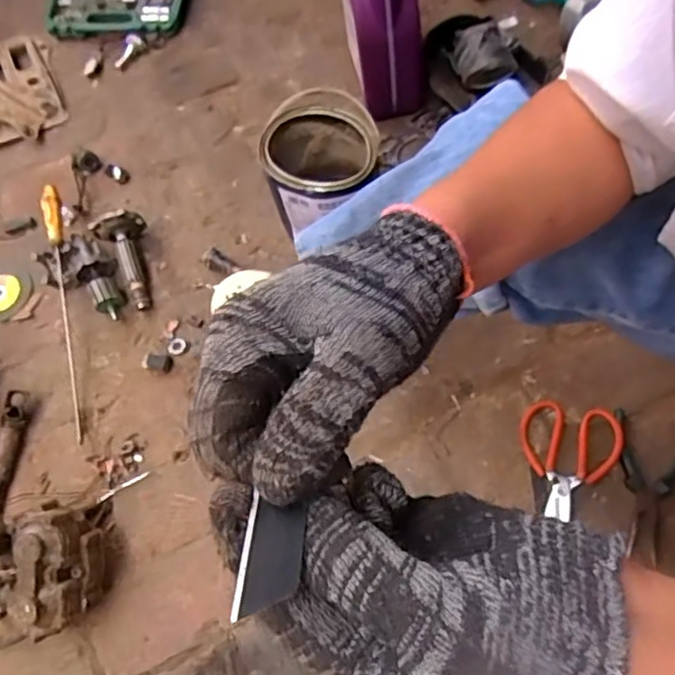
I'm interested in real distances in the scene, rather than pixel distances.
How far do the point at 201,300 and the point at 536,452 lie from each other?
52.1 centimetres

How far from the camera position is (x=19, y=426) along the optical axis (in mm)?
891

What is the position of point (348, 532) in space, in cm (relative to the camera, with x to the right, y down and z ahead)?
(0.4, 6.1, 19.6)

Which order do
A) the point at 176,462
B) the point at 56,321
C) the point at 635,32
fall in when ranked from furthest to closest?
the point at 56,321 → the point at 176,462 → the point at 635,32

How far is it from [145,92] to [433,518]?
107.2 centimetres

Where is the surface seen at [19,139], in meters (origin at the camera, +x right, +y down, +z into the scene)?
(-0.515, -0.321, 1.113)

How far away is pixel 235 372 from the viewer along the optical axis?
216 mm

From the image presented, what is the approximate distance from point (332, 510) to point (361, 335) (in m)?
0.06

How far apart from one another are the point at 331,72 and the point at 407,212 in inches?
37.66

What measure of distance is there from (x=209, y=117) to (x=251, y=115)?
0.07m

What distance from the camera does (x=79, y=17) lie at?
3.899 feet

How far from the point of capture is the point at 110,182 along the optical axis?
1.06 metres

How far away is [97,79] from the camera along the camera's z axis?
1.16 metres

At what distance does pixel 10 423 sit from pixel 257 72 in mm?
690

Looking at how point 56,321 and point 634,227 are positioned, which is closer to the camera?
point 634,227

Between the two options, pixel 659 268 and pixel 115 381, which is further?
pixel 115 381

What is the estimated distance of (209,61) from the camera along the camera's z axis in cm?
116.4

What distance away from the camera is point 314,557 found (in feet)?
0.64

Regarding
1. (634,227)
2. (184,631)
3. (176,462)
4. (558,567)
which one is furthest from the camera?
(176,462)

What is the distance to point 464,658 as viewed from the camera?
0.581ft

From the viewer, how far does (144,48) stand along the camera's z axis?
1.18 metres

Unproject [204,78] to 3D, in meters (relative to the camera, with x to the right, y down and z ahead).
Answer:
(-0.222, -0.441, 1.138)

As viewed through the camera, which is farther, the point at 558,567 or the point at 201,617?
the point at 201,617
